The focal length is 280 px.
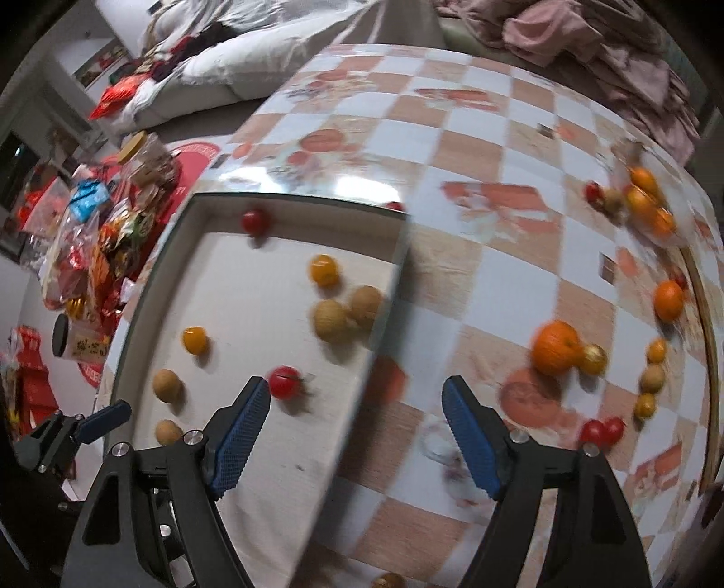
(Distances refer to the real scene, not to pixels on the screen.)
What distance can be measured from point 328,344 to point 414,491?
11.7 centimetres

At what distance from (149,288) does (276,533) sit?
230 mm

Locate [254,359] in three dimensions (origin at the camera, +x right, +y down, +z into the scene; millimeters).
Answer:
(-73, 37, 191)

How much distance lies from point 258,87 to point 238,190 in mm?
1161

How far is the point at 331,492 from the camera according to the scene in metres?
0.159

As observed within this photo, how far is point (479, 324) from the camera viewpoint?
0.175 meters

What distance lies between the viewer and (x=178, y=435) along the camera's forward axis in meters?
0.171

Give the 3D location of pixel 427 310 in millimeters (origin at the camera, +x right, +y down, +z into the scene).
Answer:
(49, 1, 184)

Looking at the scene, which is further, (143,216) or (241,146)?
(143,216)

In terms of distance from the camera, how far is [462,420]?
0.090 m

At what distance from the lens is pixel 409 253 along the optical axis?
0.198 metres

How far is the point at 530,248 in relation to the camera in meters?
0.182

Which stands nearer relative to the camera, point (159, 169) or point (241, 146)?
point (241, 146)

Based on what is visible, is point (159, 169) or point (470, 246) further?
point (159, 169)

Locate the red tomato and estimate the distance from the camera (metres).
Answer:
(284, 382), 0.164 metres

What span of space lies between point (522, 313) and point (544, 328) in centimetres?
2.6

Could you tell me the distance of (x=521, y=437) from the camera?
69mm

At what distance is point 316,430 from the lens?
6.69 inches
